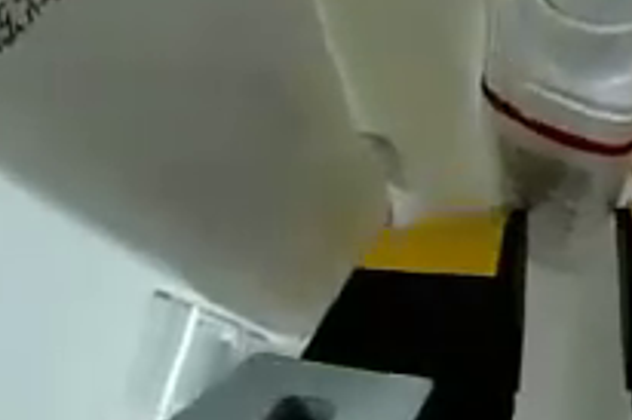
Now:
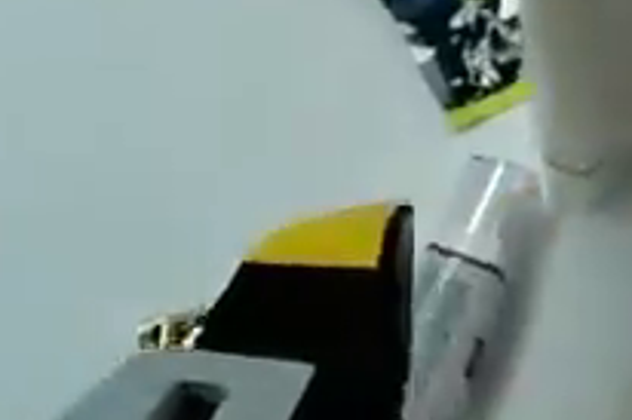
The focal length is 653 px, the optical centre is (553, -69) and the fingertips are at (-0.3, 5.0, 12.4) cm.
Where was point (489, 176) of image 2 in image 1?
[182, 328]
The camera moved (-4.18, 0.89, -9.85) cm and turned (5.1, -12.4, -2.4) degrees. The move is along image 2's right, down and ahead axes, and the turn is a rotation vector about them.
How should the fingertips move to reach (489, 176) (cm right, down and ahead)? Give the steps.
In image 1: (182, 328)
Lens distortion: too large to triangulate
Estimated depth ≈ 21.8 cm
Right of the camera ≈ -2.3 cm
Down from the camera ≈ 8.6 cm
From the fingertips = (right, down, depth) − fingertips = (-2.3, 8.6, 21.8) − (-0.3, 5.0, 12.4) = (-2.0, 3.6, 9.4) cm
Would the fingertips close on that exact spot? no
